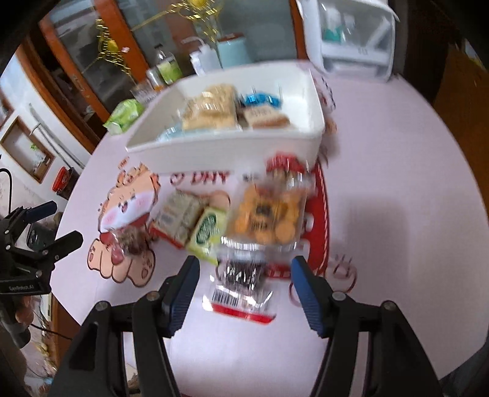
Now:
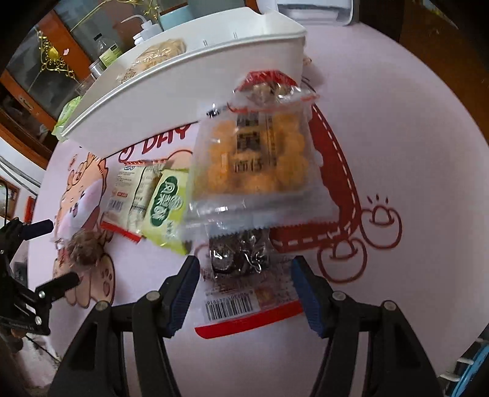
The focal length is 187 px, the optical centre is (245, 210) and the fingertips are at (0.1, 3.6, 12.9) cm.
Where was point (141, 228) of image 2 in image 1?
[185, 241]
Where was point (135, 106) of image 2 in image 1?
[192, 153]
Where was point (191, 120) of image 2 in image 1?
[231, 169]
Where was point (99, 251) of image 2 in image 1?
[145, 246]
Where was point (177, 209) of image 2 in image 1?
[214, 236]
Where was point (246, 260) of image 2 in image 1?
[242, 279]
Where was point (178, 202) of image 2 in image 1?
[216, 231]
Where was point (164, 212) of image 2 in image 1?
[206, 236]
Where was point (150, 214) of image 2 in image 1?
[196, 236]
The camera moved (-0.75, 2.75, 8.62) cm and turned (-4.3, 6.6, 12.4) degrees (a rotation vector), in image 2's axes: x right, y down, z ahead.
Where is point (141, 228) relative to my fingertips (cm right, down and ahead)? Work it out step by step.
Same point in image 1: (185, 241)
Lens distortion: too large to triangulate
Depth by eye ≈ 14.0 cm
Right of the camera ≈ -8.8 cm
Down from the camera ≈ 1.6 cm
Offset = (right, down, depth) - fingertips = (-8.8, 1.6, 14.0) - (0.1, 3.6, 12.9) = (-8.9, -2.0, 1.1) cm
Is that point where the fingertips would close? no
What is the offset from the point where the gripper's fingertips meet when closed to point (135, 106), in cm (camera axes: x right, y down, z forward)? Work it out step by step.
Same point in image 1: (192, 153)
Lens distortion: too large to triangulate
Depth by eye ≈ 14.4 cm
Right of the camera ≈ -11.1 cm
Down from the camera ≈ -10.6 cm
Offset = (right, down, depth) - fingertips = (-11.1, -10.6, 14.4) - (0.1, 3.6, 12.9) = (-11.2, -14.2, 1.5) cm
Is that point where the fingertips would close? no
